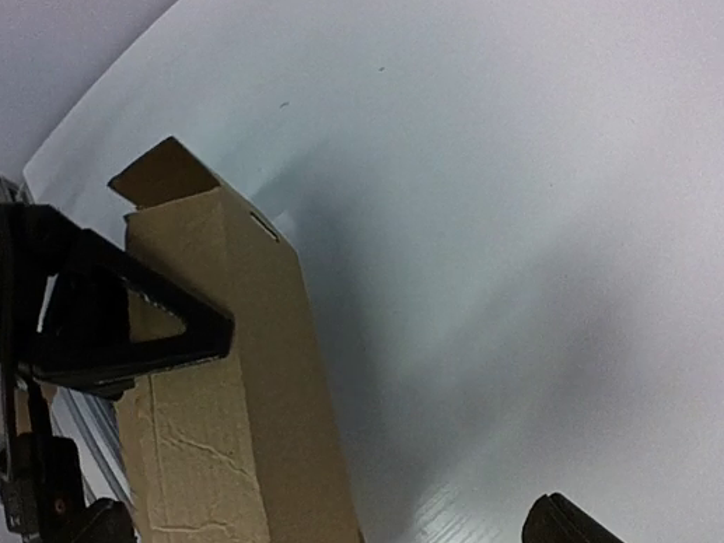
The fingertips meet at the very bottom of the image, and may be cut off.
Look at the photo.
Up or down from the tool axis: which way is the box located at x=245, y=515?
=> down
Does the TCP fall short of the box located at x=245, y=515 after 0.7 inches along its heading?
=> yes
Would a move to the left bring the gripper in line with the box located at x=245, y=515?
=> yes
